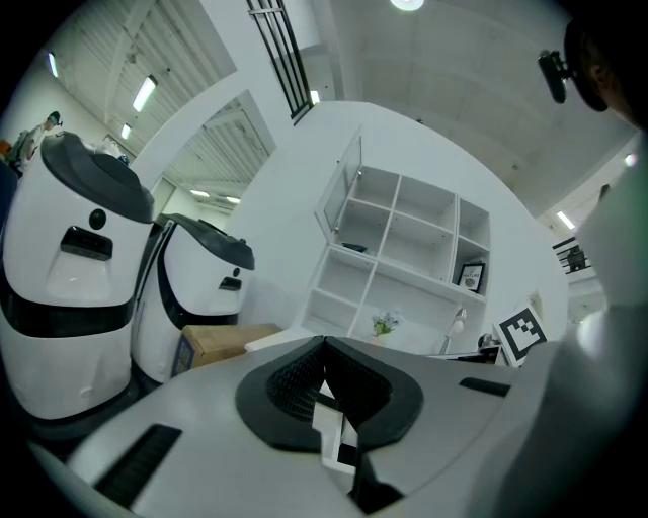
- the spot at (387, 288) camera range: 92.1 cm
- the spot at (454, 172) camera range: 113.2 cm
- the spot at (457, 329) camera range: 56.0 cm
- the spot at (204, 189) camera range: 366.9 cm
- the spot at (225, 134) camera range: 177.2 cm
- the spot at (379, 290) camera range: 92.8 cm
